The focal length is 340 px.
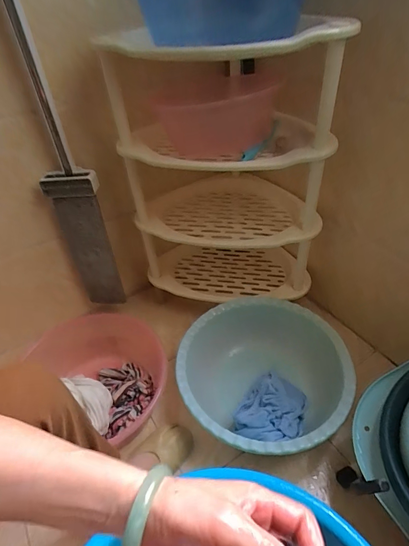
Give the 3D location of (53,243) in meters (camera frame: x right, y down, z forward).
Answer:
(-0.386, -0.076, 0.869)

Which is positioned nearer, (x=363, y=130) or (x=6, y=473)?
(x=6, y=473)

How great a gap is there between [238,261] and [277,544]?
0.902 metres

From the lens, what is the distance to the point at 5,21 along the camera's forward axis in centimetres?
59.4

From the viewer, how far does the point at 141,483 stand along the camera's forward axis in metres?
0.250

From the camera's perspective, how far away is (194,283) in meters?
1.027

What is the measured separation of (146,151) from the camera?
0.743m

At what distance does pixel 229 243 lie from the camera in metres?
0.839

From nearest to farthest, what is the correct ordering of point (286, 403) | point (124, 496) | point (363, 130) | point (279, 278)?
point (124, 496), point (363, 130), point (286, 403), point (279, 278)

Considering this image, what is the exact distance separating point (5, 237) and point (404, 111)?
88.8 centimetres

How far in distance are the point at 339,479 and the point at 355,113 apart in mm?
716

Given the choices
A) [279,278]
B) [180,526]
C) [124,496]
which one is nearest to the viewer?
[180,526]

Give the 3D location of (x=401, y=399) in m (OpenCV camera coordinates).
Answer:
(0.347, 0.224, 0.600)

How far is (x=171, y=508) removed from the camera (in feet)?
0.745

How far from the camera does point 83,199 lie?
0.787m

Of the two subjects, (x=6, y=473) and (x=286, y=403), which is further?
(x=286, y=403)

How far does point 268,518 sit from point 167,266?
2.947 feet

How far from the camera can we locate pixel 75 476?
0.829ft

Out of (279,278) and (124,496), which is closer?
(124,496)

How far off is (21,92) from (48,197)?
21.5cm

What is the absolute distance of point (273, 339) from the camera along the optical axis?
864 millimetres

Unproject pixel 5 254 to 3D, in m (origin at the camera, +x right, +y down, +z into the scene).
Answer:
(-0.494, -0.046, 0.842)

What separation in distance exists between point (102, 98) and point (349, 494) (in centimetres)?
91.6
